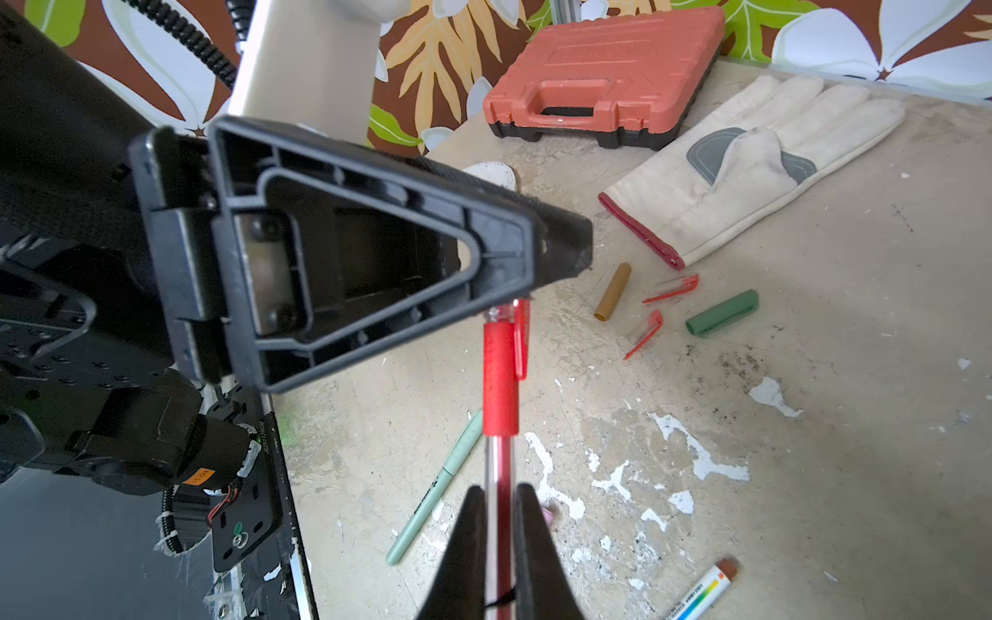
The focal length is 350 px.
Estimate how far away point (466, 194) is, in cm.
8.0
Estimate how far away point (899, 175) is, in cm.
30.0
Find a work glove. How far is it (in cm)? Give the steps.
Pixel: (787, 132)
Edge pixels: (635, 233), (855, 85)
Span in pixels = sqrt((855 - 635)^2 + (233 - 85)^2) = 265 px
Physical span ≈ 25.1 cm
Distance from the camera = focal length * physical span / span in pixels = 350 * 25.1 / 265 = 33.2 cm
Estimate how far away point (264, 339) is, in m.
0.091
